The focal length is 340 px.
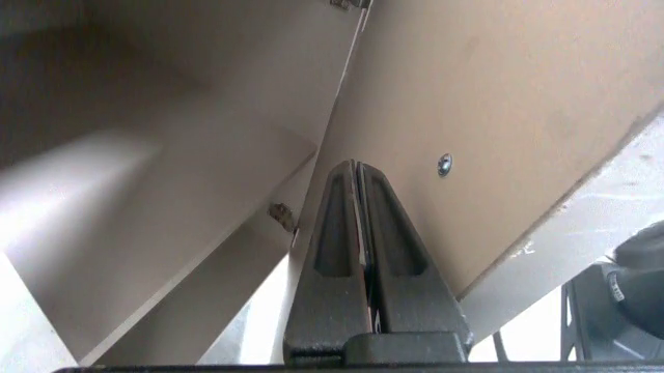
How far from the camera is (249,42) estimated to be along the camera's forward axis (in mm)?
476

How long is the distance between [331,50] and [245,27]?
0.129m

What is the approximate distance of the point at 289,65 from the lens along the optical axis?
0.474m

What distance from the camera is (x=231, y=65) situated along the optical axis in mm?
505

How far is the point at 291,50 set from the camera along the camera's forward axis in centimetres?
46.2

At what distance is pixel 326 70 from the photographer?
1.495ft

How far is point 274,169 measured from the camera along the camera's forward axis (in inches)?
17.54

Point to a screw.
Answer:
[444,164]

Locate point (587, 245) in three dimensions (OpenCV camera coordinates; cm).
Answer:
(6.6, 1.4, 8.6)

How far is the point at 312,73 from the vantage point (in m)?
0.466

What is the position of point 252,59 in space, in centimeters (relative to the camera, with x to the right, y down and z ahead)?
(-11.3, -19.0, 48.8)

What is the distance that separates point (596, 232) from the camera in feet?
0.273
